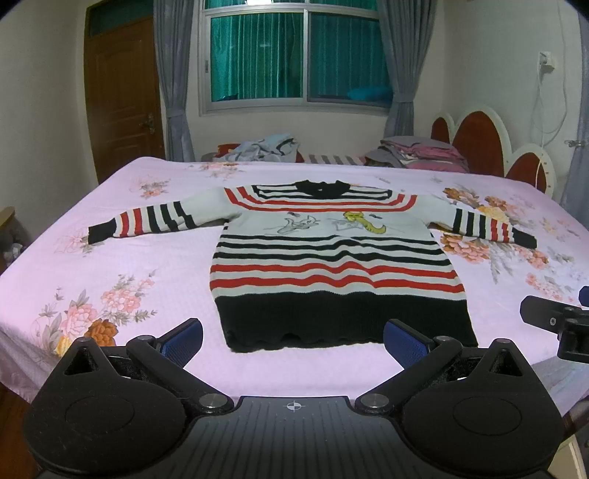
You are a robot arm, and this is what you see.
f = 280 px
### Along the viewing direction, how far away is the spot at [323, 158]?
81.7in.

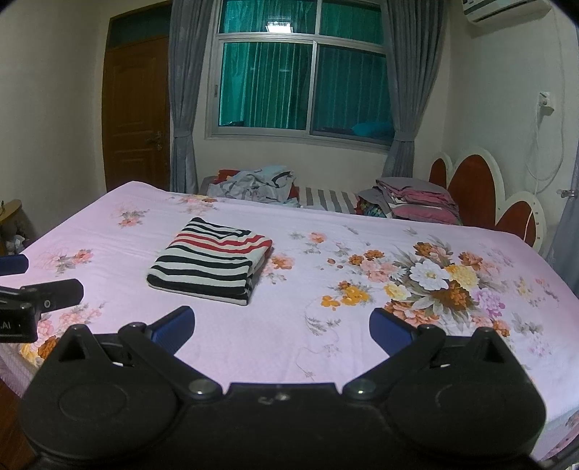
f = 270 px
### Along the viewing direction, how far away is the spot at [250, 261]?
21.4in.

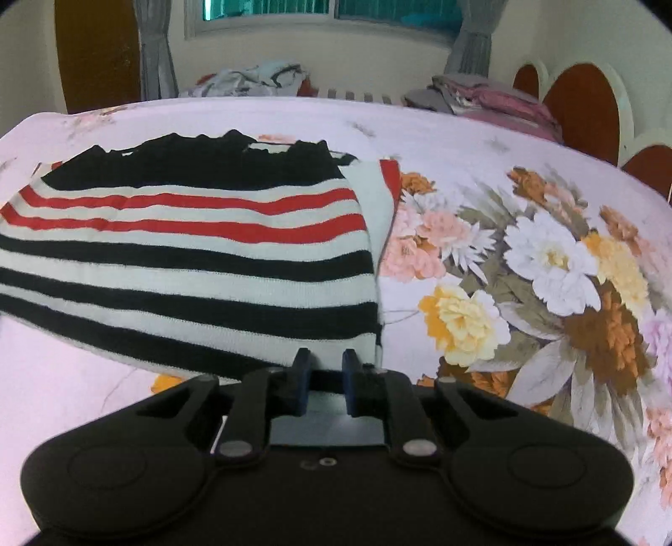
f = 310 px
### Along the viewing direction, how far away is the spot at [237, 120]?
15.5in.

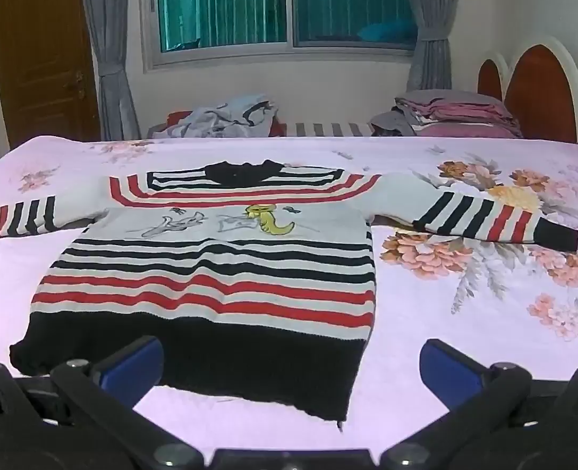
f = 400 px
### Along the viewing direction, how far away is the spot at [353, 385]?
12.6in.

